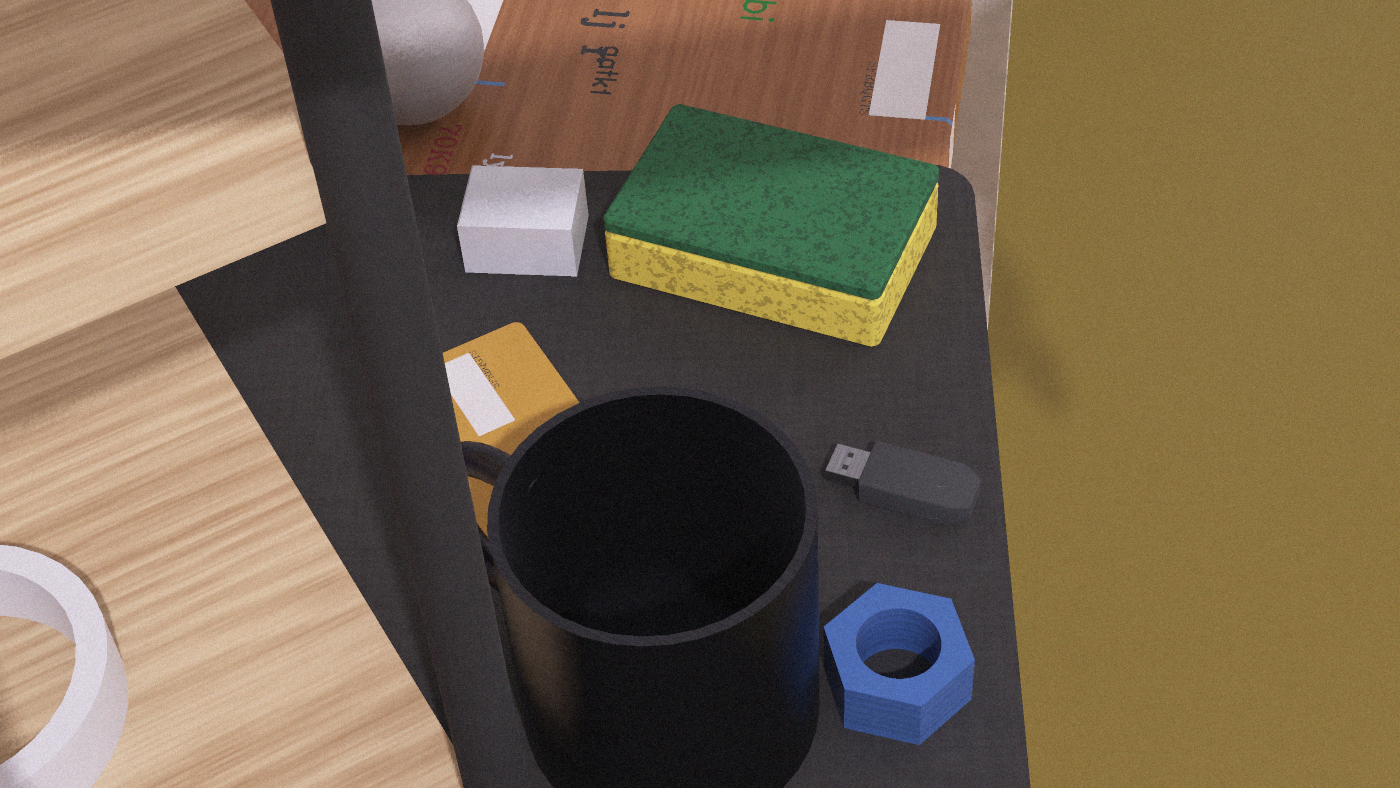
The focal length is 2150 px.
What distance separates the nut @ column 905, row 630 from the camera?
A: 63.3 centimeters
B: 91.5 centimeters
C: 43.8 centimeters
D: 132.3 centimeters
A
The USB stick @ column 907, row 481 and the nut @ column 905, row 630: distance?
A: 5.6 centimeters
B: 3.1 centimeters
A
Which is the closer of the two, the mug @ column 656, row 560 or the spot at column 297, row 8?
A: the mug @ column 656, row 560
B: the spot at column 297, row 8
B
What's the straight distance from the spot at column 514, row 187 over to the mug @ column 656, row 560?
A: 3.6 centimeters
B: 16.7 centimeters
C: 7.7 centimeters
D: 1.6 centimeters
B
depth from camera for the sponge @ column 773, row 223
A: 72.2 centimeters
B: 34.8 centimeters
A
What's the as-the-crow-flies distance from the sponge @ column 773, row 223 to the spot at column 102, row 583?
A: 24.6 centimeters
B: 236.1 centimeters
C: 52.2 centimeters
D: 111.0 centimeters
A
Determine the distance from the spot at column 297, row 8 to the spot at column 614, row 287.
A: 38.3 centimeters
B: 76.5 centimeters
A
